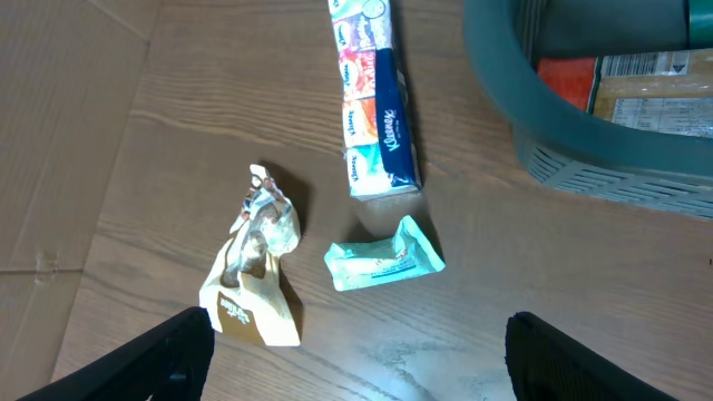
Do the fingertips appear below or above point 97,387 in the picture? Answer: above
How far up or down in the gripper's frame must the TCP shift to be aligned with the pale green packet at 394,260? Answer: down 0.146 m
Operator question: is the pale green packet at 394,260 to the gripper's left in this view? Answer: no
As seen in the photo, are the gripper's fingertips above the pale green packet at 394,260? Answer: no
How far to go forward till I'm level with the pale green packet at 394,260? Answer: 0.236 m
